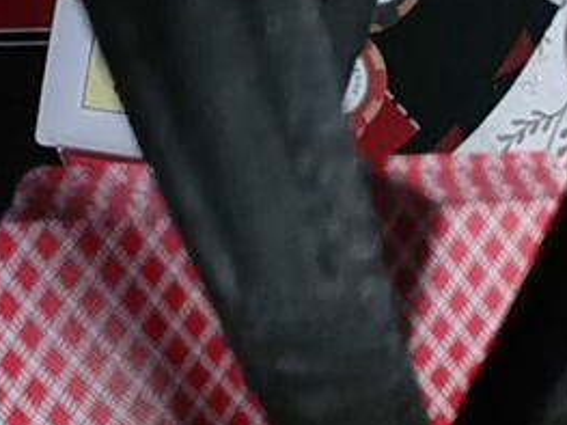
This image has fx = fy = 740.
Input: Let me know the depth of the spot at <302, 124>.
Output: about 3.6 cm
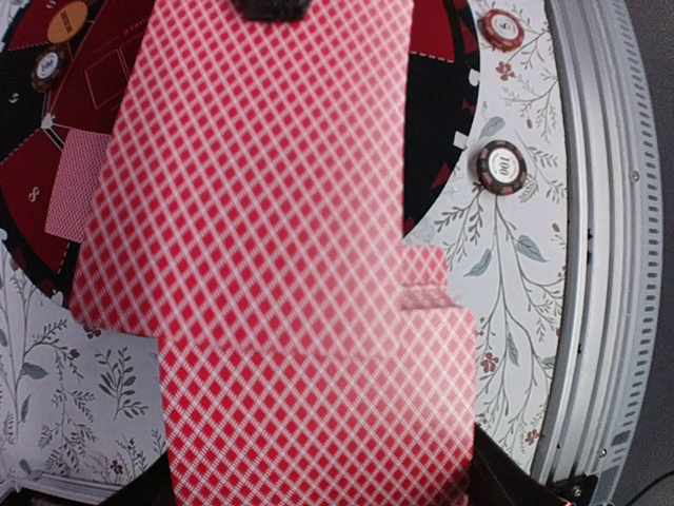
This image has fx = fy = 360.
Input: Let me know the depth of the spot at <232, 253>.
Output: about 6.3 cm
